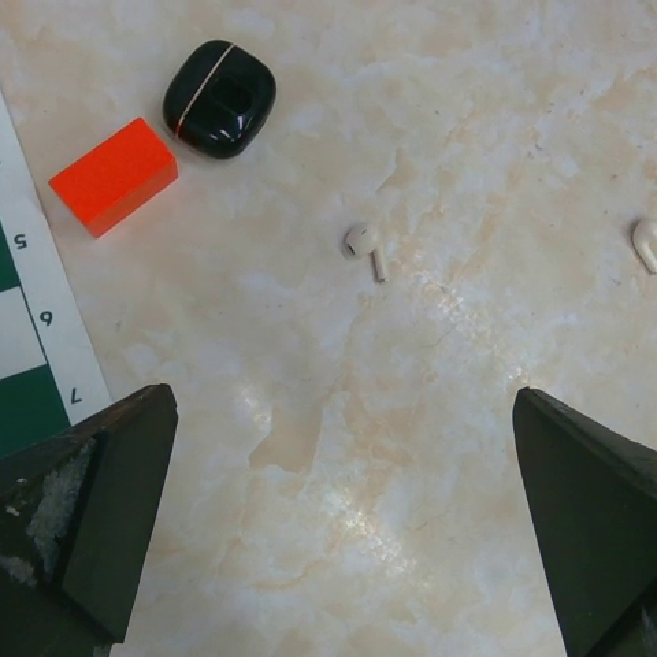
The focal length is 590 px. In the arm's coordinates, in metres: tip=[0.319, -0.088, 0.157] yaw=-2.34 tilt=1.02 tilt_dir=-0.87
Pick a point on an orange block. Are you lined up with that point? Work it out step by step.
Orange block: at (126, 170)
Where the gripper would land if lowered vertically: (289, 407)
Offset right in the picture ~ -0.076 m
Offset up in the picture ~ 0.103 m
Picture right, in the arm's axes = (cos(yaw), sin(yaw)) = (cos(-2.34), sin(-2.34)) = (-0.696, -0.718)
Picture up, in the arm's axes = (-sin(yaw), cos(yaw)) = (0.718, -0.696)
Move = offset right * picture right + offset up * picture up = -0.076 * (-0.696, -0.718) + 0.103 * (0.718, -0.696) = (0.127, -0.017) m
Goal = tip + move = (0.319, -0.088) + (0.127, -0.017) = (0.446, -0.105) m
Distance to move = sqrt(0.127**2 + (-0.017)**2) = 0.128 m
Lined up (within 0.02 m)? 0.128 >= 0.02, so no
